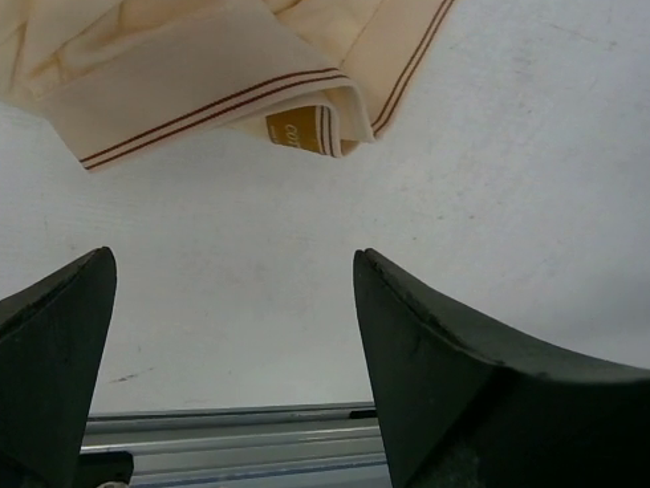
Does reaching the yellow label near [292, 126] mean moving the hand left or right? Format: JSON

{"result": "right"}

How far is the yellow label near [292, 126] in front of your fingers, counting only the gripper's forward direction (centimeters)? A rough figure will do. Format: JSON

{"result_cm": 7}

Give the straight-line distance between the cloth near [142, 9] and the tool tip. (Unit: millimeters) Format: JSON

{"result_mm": 88}

